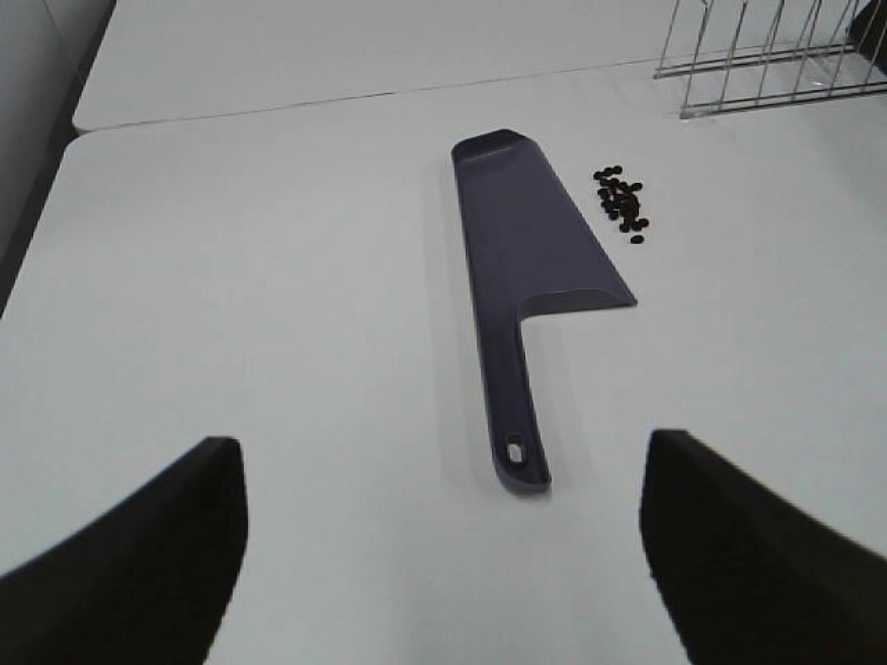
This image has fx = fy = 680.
With 30cm more along my pointing direction, would I still be short of the beans?
Answer: Yes
How far away is the dustpan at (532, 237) from the hand's fingertips, in centimetres?
Answer: 39.5
How far laterally do the gripper fingers have to travel to be aligned with the beans, in centimetres? Positive means right.
Answer: 14.4
